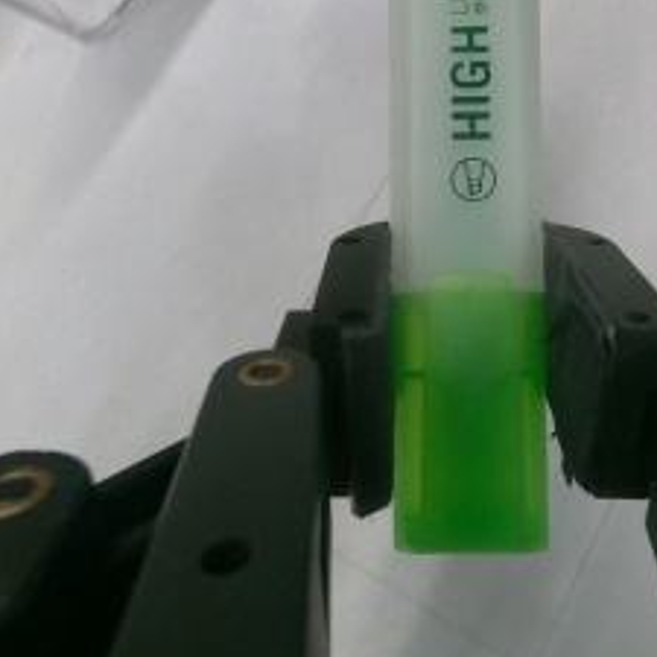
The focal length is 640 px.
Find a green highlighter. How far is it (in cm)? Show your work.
Pixel: (468, 208)
Edge pixels: (396, 270), (542, 269)
Size in the image = sqrt((542 - 396)^2 + (270 - 269)^2) = 146 px
Actual size ≈ 2.1 cm
Depth = focal length * actual size / size in the image = 640 * 2.1 / 146 = 9.2 cm
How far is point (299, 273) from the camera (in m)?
0.175
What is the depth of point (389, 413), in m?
0.083
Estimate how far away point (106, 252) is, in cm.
18.1
